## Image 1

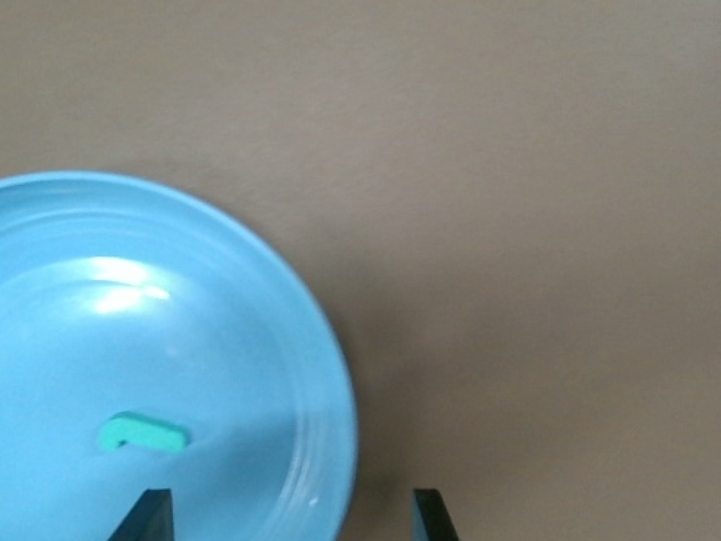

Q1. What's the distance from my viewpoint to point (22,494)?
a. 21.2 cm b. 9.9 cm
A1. a. 21.2 cm

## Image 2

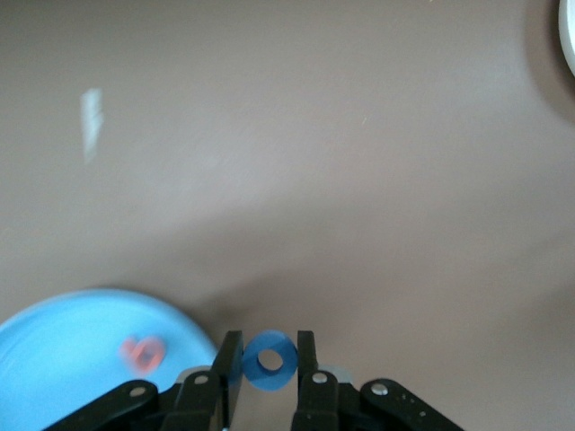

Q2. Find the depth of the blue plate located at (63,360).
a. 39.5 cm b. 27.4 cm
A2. b. 27.4 cm

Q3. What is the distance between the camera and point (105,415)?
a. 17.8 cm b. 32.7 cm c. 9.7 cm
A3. c. 9.7 cm

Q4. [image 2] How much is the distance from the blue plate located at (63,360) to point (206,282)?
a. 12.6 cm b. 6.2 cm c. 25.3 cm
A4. a. 12.6 cm

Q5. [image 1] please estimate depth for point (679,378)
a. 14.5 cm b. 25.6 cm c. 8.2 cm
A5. b. 25.6 cm

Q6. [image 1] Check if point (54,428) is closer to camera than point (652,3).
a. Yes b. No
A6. a. Yes

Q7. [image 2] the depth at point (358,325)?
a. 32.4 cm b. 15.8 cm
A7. a. 32.4 cm

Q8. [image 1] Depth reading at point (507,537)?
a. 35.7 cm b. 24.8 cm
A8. b. 24.8 cm

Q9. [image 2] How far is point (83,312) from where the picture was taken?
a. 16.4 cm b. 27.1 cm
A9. b. 27.1 cm

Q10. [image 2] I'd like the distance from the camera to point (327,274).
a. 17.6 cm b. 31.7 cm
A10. b. 31.7 cm

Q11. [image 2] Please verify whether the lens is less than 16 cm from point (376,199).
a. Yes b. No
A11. b. No

